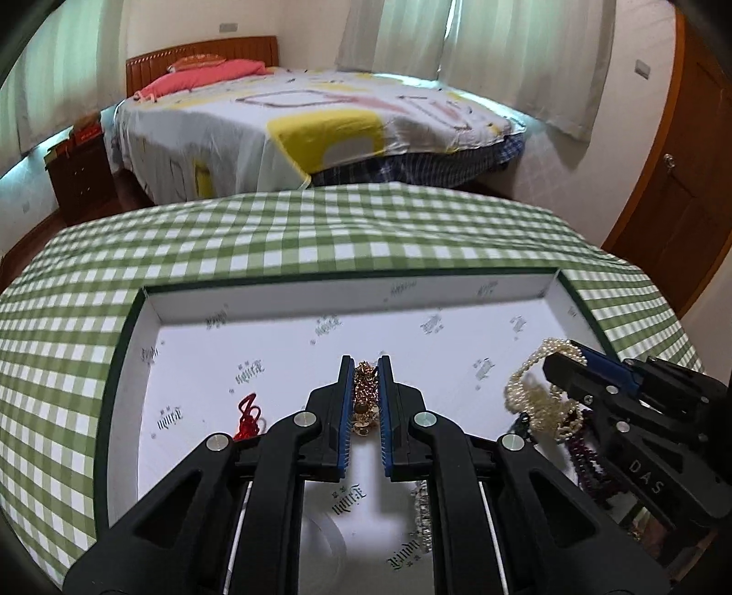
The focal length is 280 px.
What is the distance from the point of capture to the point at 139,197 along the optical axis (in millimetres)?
1256

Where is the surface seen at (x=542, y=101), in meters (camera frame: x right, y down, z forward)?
(0.885, -0.974, 0.957)

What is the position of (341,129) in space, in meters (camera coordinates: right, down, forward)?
(-0.038, -0.246, 0.367)

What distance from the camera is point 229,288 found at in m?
0.158

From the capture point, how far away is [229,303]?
6.53 inches

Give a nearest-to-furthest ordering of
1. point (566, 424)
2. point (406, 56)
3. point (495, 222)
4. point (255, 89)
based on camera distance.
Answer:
point (566, 424) < point (495, 222) < point (255, 89) < point (406, 56)

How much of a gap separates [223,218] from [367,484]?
0.905 feet

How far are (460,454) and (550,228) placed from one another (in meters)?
0.454

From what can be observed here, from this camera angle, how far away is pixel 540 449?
5.26 inches

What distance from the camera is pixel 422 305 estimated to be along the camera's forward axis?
0.660 ft

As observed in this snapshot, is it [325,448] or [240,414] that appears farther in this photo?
[240,414]

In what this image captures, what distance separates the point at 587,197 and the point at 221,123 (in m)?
1.644

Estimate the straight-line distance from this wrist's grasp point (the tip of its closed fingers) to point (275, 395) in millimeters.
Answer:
57

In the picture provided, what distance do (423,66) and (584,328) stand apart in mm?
1683

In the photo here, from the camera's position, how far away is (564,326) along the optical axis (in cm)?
20.2

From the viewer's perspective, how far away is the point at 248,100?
0.437 meters

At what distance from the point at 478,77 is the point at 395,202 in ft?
4.509

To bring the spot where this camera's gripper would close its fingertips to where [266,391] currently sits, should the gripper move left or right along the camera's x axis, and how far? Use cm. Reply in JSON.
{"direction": "left", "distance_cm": 5.6}

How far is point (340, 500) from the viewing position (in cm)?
11.1

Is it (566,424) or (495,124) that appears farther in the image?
(495,124)

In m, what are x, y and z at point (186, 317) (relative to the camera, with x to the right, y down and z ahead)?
(-0.123, 0.015, 0.164)

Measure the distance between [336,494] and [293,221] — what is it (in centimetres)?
25.1

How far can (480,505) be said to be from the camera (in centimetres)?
4.4

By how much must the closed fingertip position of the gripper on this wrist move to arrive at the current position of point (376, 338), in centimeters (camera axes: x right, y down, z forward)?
(0.6, -0.7, 5.0)

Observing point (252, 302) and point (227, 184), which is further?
point (227, 184)

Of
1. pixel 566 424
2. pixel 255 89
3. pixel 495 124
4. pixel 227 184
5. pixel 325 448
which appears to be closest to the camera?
pixel 325 448

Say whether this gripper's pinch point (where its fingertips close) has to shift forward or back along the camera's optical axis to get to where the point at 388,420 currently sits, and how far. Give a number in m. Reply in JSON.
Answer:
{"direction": "back", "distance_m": 0.051}
